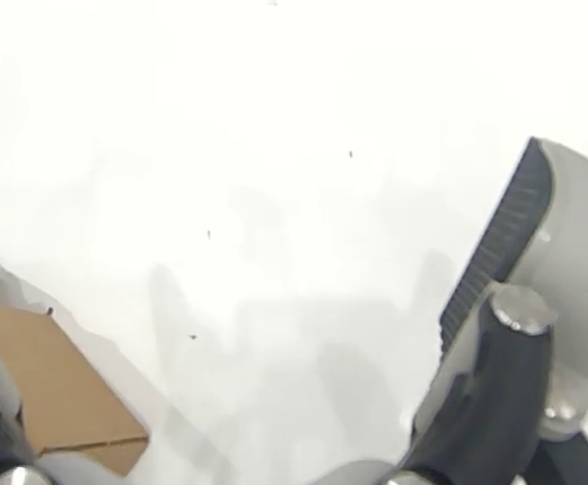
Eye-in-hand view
1. How far does the camera sit from the point at (15, 161)?
around 28.8 centimetres
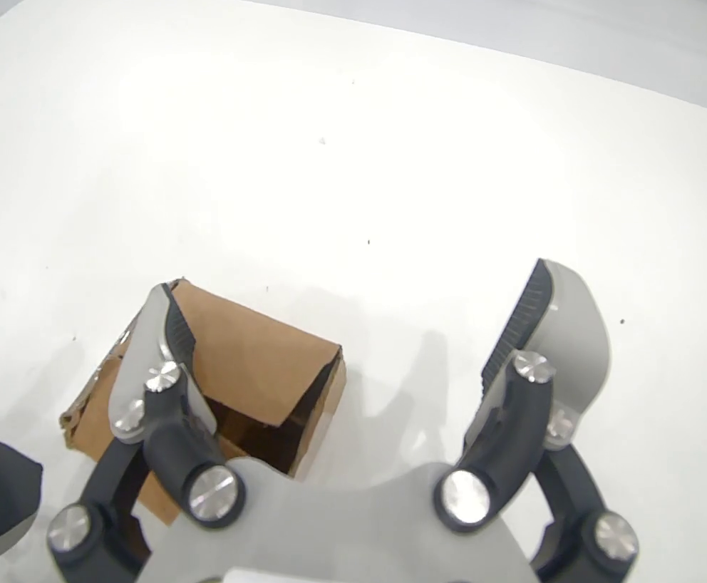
2. How far does the camera sit from the point at (609, 206)?
around 26.0 centimetres
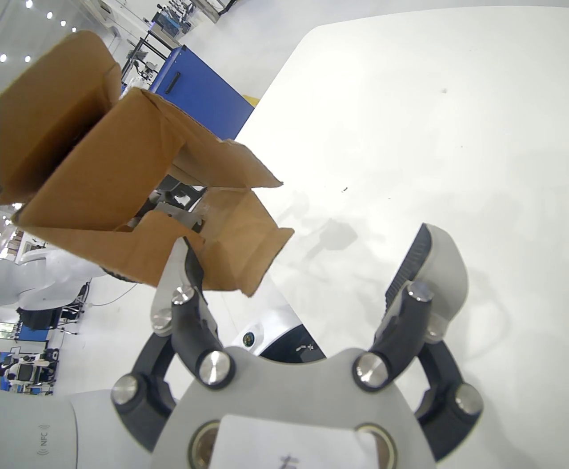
3. How far does the camera sit from the point at (446, 90)?
around 31.0 centimetres
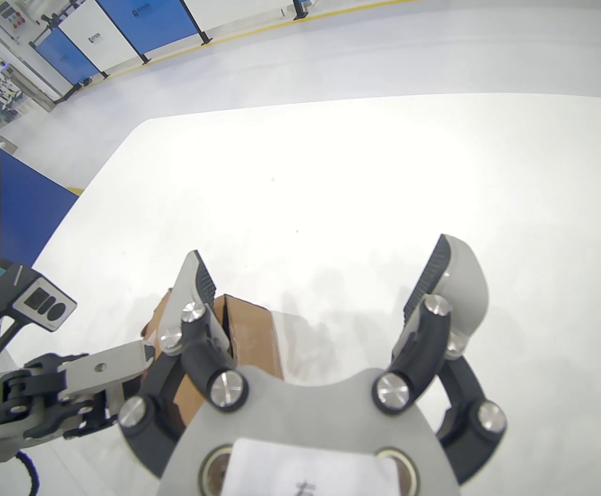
4. How far does the camera sit from the point at (449, 122)?
around 29.8 centimetres
